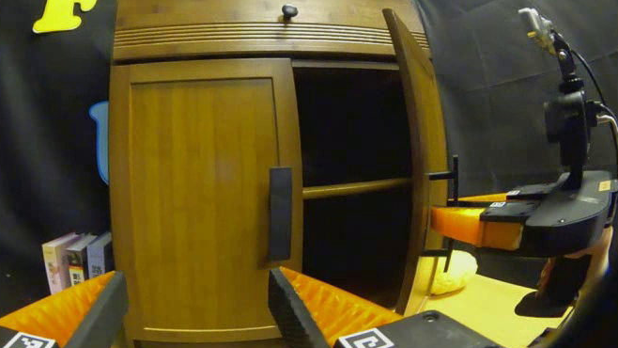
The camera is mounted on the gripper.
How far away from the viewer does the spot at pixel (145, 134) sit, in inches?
14.6 inches
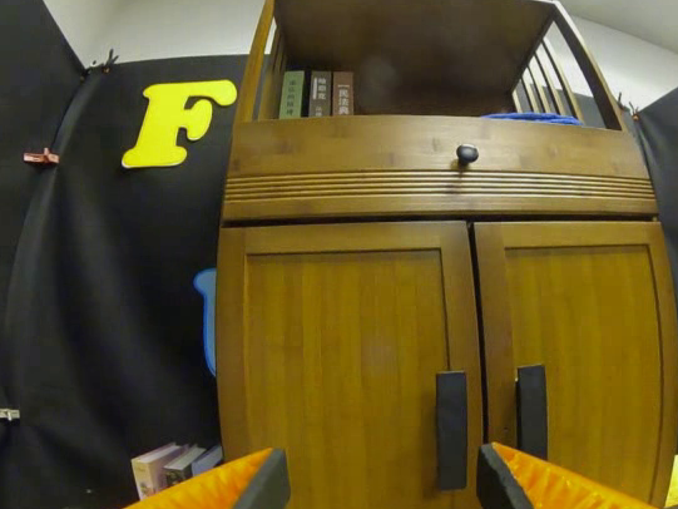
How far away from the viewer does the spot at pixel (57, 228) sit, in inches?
32.8 inches
